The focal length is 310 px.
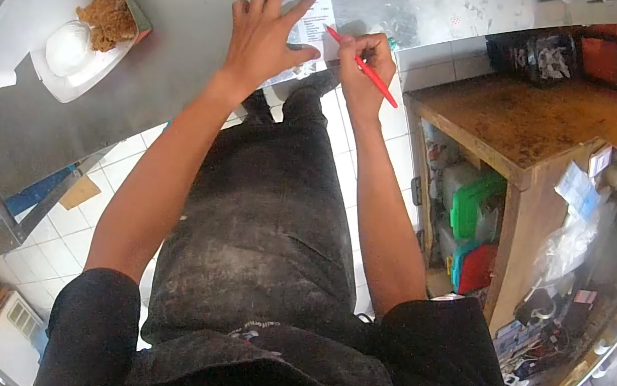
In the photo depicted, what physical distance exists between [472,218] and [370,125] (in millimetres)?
1007

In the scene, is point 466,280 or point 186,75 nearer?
point 186,75

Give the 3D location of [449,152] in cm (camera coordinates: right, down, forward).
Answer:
(63.8, -17.4, 129.6)

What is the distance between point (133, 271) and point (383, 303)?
0.996ft

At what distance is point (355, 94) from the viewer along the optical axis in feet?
1.27

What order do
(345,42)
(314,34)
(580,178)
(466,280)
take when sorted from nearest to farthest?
(345,42), (314,34), (580,178), (466,280)

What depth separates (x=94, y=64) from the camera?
381 mm

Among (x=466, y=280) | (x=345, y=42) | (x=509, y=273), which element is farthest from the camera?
(x=466, y=280)

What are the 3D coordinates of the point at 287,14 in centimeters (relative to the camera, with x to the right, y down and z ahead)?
(-2.7, -23.4, 36.1)

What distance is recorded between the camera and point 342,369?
0.729 ft

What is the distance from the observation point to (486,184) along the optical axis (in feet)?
3.61

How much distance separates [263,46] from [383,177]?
0.750 ft

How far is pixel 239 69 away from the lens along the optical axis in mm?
349

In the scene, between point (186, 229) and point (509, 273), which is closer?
point (186, 229)

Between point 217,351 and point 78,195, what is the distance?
126.2 cm

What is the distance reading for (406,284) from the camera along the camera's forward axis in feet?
1.21

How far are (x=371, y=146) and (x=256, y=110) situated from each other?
920 millimetres

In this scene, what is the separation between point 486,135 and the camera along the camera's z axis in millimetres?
805

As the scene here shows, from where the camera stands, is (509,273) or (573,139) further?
(509,273)

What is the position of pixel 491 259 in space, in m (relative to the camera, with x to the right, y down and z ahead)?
(0.858, 0.325, 1.256)

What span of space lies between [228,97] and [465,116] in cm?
88.9

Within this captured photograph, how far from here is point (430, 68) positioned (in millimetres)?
1275

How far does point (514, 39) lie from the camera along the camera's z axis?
1.01m
